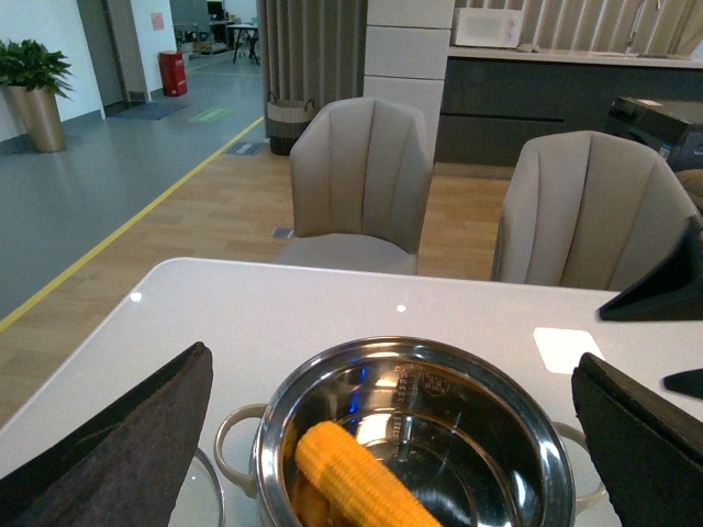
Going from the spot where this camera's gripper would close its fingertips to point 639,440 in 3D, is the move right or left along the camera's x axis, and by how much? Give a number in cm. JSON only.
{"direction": "right", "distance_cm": 4.4}

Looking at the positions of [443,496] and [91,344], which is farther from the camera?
[91,344]

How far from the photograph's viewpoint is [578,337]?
698 millimetres

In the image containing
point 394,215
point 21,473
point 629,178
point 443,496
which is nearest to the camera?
point 21,473

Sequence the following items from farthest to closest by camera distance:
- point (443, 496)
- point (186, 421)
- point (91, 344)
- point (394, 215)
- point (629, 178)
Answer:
point (394, 215)
point (629, 178)
point (91, 344)
point (443, 496)
point (186, 421)

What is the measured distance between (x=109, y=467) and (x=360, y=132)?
4.938ft

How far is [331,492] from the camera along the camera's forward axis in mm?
346

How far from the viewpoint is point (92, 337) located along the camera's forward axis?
0.654 meters

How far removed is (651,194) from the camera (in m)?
1.093

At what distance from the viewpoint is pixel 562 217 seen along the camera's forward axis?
1.154 meters

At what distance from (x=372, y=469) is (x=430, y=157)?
46.39 inches

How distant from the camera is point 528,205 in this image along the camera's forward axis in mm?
1112

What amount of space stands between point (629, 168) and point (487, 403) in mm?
995

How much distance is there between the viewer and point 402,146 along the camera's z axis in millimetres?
1436

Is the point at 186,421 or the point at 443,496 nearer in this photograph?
the point at 186,421

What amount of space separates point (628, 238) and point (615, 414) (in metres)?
1.263

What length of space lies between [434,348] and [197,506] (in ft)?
0.932

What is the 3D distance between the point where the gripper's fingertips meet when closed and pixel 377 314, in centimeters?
63.6

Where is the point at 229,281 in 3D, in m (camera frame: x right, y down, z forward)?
(-0.222, 0.021, 0.799)

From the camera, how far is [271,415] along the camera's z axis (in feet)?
1.196

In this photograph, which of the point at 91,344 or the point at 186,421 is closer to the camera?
the point at 186,421

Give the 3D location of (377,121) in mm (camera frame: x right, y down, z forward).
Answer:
(89, -498, 1464)

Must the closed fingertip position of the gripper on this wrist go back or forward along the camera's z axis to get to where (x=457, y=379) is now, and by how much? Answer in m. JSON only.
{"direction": "forward", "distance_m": 0.312}

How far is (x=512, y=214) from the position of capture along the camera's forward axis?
1093 millimetres

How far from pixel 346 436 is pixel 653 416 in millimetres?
334

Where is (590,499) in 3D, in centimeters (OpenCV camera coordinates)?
(19.3, 18.4, 35.0)

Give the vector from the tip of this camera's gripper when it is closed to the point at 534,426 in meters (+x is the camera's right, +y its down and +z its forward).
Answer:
(0.144, 0.109, 0.261)
